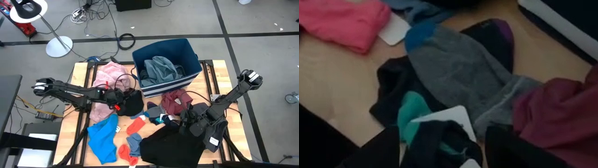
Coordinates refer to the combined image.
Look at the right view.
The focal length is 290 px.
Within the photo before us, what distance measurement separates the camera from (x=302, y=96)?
27.2cm

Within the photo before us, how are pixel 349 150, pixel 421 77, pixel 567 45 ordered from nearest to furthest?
pixel 349 150 → pixel 421 77 → pixel 567 45

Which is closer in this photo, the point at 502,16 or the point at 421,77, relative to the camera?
the point at 421,77

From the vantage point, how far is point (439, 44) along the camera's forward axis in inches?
11.42

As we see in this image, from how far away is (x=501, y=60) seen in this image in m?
0.29

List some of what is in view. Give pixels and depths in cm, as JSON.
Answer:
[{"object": "pink-red sock", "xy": [340, 19], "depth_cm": 31.0}]

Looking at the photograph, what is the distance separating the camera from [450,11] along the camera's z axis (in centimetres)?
34.0

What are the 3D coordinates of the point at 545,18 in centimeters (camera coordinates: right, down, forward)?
(10.1, -7.0, 32.3)

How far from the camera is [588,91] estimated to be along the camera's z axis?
239 millimetres

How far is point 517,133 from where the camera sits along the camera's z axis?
24.5 cm

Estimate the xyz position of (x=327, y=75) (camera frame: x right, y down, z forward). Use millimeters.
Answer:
(-125, -9, 288)

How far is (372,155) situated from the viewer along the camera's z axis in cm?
7.7

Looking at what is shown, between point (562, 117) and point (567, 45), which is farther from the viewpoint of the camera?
point (567, 45)

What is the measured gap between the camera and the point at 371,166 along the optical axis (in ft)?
0.23

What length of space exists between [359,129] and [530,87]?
0.512ft

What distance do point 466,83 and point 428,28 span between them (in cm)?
7.6

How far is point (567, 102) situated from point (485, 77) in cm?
7.0

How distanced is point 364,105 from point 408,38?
0.08 m
